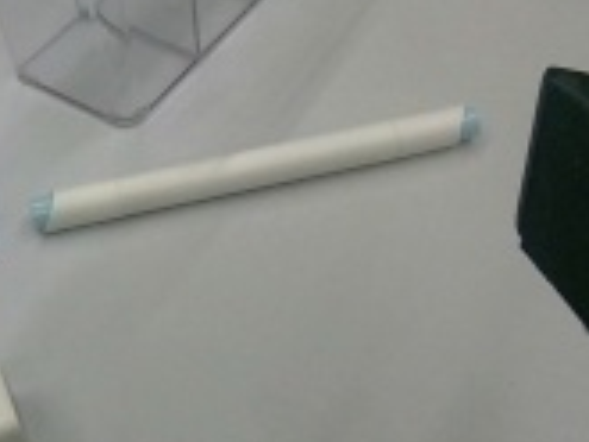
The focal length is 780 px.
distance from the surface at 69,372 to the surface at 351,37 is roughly 16.5 cm
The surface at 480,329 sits 22.4 cm from the camera.
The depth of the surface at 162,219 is 24.5 cm.
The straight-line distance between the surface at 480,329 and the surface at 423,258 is 2.7 cm.
